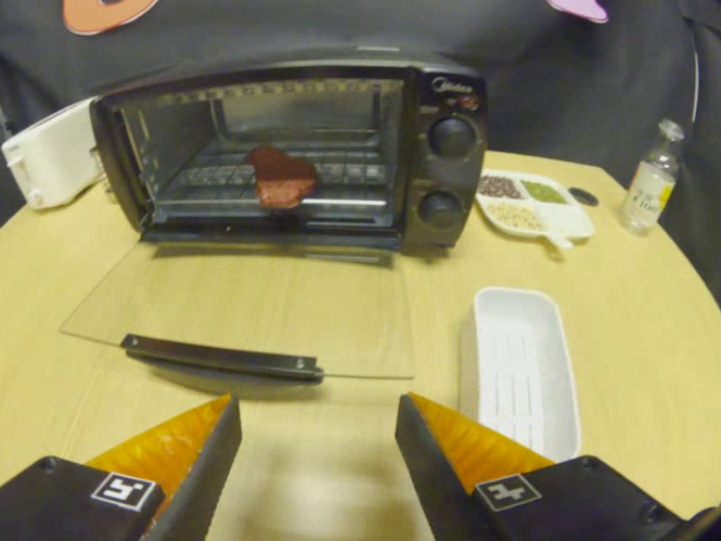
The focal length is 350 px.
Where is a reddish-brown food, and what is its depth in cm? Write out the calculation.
Location: (280, 177)
Endpoints: (256, 182), (314, 166)
Apparent span = √((314 - 256)² + (182 - 166)²) = 60 px
True span ≈ 6.0 cm
Distance = focal length × true span / apparent span = 350 × 6.0 / 60 = 35.0 cm
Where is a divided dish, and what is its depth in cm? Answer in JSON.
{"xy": [533, 204], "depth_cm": 38.0}
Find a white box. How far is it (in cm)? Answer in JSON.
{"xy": [52, 157], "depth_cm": 40.1}
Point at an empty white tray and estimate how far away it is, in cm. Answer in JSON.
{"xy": [518, 369], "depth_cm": 21.3}
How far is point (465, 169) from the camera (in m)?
0.254
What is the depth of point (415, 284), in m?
0.306
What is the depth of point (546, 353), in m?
0.203
